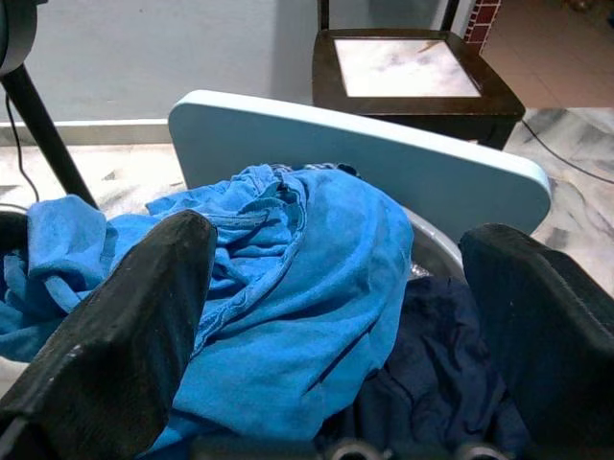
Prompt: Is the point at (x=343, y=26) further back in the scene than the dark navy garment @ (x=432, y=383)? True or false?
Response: true

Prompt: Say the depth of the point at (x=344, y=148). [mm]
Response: approximately 365 mm

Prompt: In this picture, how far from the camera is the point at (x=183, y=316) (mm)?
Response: approximately 80 mm

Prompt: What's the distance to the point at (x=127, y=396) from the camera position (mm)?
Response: approximately 62 mm

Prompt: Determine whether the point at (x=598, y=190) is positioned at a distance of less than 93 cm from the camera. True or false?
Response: false

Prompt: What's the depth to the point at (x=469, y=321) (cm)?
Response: approximately 27.2 cm

